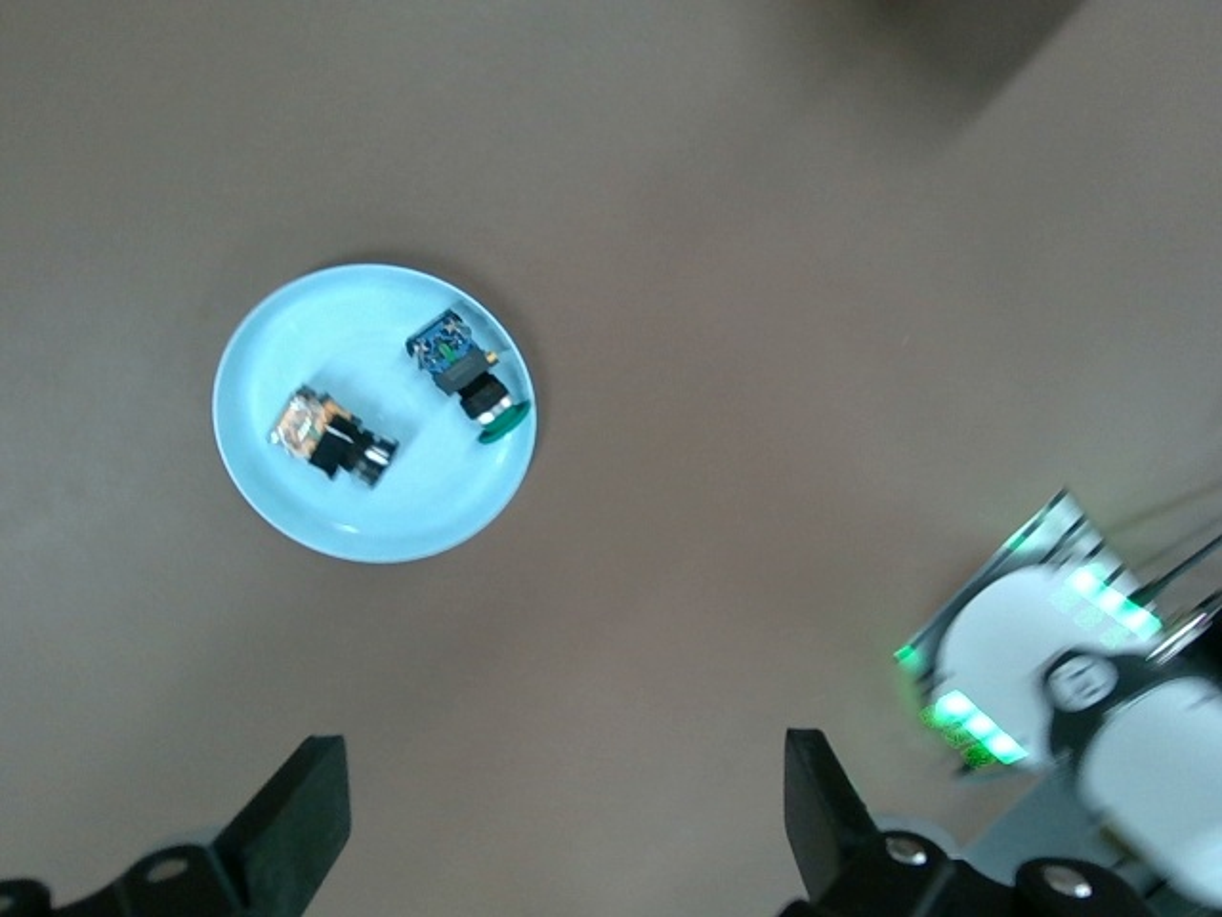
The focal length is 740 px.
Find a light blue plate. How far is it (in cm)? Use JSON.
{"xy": [333, 329], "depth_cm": 43.2}
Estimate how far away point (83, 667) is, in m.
0.47
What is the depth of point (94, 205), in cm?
38.6
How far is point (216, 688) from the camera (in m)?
0.49
